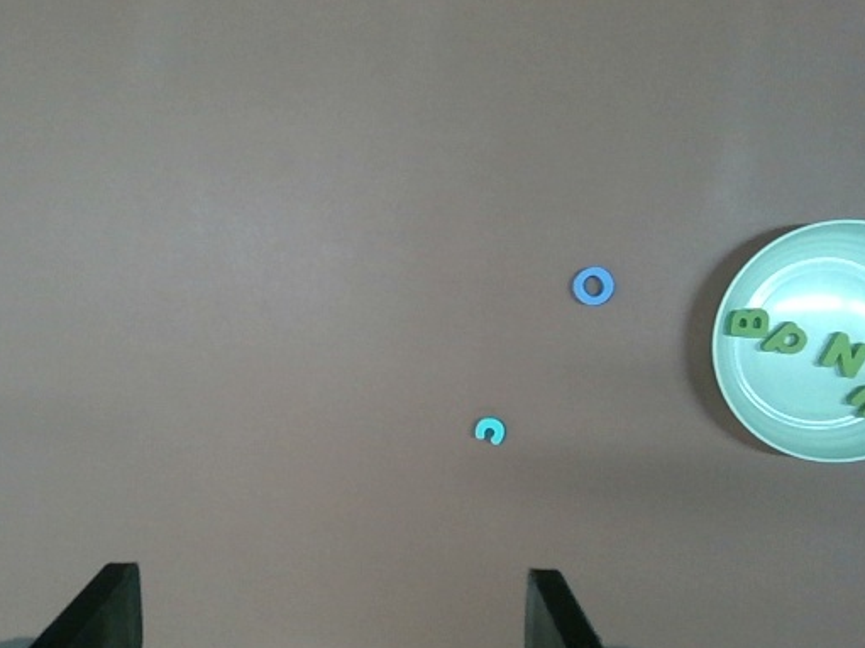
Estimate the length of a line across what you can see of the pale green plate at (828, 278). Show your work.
Real size ≈ 19.4 cm
Edges: (812, 225), (812, 459)
Apparent size = 459 - 225 = 234 px
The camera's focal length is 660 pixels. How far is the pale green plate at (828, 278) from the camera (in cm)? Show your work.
Distance = focal length × real size / apparent size = 660 × 19.4 / 234 = 54.7 cm
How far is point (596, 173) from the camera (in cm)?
56.2
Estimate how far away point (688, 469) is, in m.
0.575
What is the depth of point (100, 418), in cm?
62.3
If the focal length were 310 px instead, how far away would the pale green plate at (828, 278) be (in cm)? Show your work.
Distance = focal length × real size / apparent size = 310 × 19.4 / 234 = 25.7 cm
